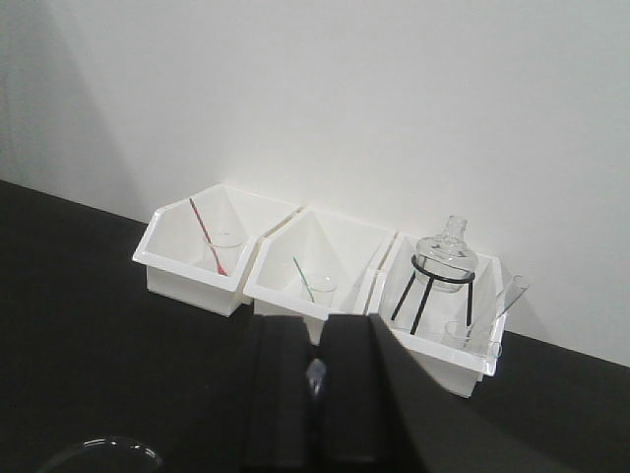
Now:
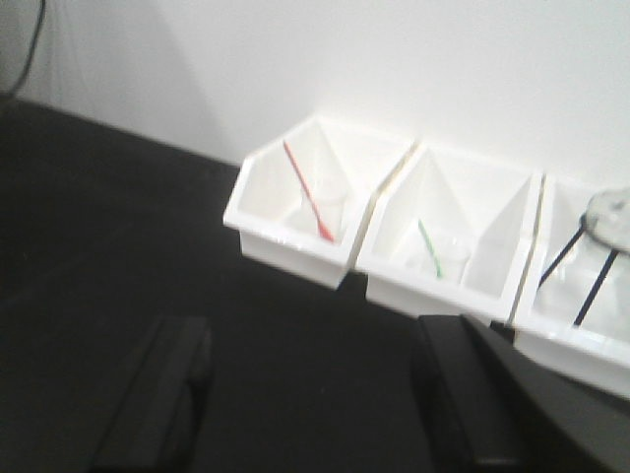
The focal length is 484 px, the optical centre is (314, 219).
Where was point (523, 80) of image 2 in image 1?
[377, 159]
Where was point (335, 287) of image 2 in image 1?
[228, 314]
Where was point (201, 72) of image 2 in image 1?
[124, 144]
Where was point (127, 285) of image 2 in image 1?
[40, 311]
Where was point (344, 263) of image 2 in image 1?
[233, 291]
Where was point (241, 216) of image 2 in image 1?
[148, 256]
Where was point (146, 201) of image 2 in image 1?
[63, 248]
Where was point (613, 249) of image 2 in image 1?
[430, 277]
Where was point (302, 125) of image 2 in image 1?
[209, 188]
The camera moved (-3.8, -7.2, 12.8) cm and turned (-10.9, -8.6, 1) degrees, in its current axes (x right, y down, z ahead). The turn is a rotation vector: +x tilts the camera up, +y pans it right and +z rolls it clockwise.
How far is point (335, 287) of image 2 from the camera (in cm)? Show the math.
Match in image 1: (228, 314)
Lens distortion: small
Corrected for the turn = (228, 314) rotated by (10.9, 8.6, -1) degrees = (303, 221)
Disparity in y = 221 - 287 = -66 px
Pixels from centre = 221 - 219 = 2 px
Depth = (focal length * move down - pixels from centre * move ahead) / disparity = (484 * (-7.2) - 2 * 12.8) / (-66) = (-3484.8 - 25.6) / (-66) = -3510.4 / (-66) = 53.2 cm
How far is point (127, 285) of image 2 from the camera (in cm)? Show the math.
Match in image 1: (40, 311)
Lens distortion: small
Corrected for the turn = (40, 311) rotated by (10.9, 8.6, -1) degrees = (134, 218)
Disparity in y = 218 - 285 = -67 px
Pixels from centre = 218 - 219 = -1 px
Depth = (focal length * move down - pixels from centre * move ahead) / disparity = (484 * (-7.2) - (-1) * 12.8) / (-67) = (-3484.8 - (-12.8)) / (-67) = -3472 / (-67) = 51.8 cm
